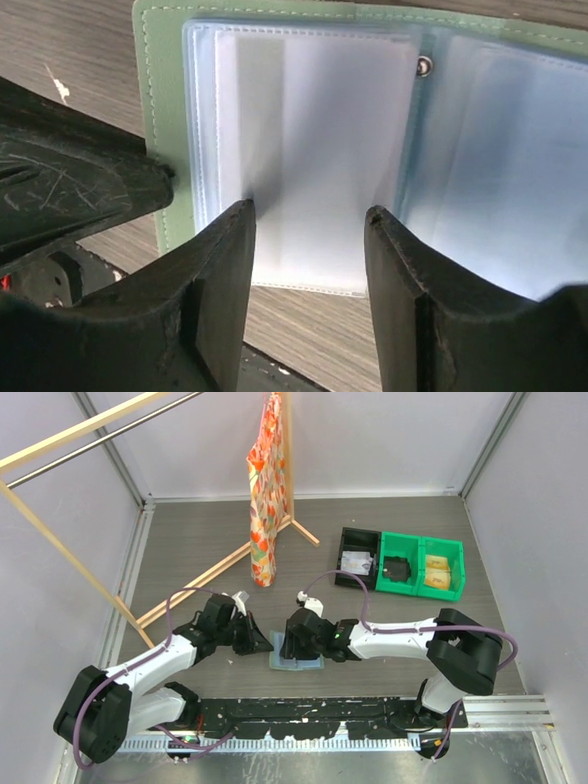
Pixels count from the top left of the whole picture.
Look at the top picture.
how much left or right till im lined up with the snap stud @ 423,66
Right by 3.2 cm.
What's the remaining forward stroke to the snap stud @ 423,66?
1.9 cm.
